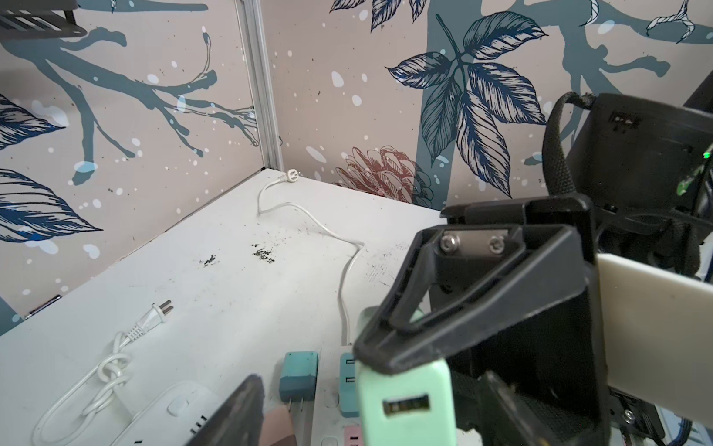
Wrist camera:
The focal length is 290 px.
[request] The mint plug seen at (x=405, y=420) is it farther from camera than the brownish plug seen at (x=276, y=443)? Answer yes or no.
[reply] No
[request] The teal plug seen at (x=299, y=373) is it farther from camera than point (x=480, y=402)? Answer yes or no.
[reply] Yes
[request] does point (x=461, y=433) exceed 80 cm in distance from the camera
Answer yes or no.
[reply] No
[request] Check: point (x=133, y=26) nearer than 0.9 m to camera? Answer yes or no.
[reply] Yes
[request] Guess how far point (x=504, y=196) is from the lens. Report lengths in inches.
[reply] Around 25.3 in
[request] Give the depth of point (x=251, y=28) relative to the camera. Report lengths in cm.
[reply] Around 68.4 cm
